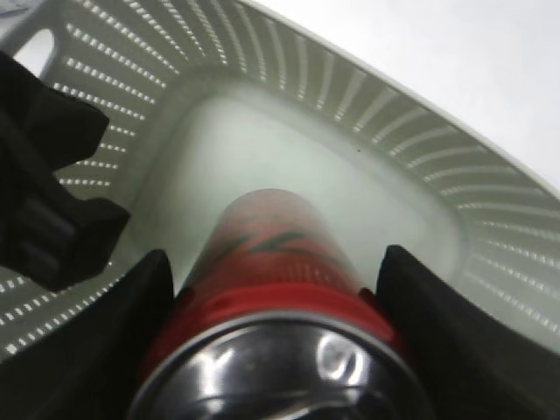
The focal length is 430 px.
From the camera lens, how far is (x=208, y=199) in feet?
0.871

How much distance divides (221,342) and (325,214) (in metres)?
0.197

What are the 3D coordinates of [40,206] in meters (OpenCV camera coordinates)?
(-0.049, 0.003, 0.088)

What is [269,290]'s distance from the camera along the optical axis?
0.077m

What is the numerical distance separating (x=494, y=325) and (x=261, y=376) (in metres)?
0.045

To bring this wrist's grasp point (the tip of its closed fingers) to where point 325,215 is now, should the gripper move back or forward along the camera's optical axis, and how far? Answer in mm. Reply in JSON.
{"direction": "forward", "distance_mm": 142}

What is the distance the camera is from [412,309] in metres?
0.096

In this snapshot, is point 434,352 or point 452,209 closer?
point 434,352

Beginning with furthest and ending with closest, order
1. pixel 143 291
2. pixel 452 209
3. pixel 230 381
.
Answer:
1. pixel 452 209
2. pixel 143 291
3. pixel 230 381

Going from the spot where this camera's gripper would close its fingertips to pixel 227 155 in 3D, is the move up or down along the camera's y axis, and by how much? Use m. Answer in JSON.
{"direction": "up", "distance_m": 0.049}

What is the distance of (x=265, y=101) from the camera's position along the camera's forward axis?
0.262 m

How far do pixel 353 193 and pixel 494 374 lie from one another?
0.199 meters

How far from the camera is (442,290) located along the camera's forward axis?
0.309 feet

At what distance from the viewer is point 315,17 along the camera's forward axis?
261 millimetres

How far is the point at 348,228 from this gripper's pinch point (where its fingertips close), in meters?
0.148

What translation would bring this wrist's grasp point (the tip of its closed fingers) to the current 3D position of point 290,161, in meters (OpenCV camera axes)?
(0.006, -0.046, 0.142)

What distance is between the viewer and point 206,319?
73mm

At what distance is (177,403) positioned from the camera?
0.069 metres

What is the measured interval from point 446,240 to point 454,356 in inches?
7.74

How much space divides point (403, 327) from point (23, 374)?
0.077 metres

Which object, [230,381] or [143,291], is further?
[143,291]

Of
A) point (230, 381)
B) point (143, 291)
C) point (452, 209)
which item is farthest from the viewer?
point (452, 209)

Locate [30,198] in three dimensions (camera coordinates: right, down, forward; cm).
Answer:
(-5.1, 0.1, 8.8)

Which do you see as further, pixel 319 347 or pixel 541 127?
pixel 541 127

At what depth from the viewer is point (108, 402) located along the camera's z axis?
7.7 cm

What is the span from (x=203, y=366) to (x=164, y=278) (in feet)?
0.146

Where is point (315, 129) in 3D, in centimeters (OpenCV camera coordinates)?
(2.1, -4.0, 26.2)
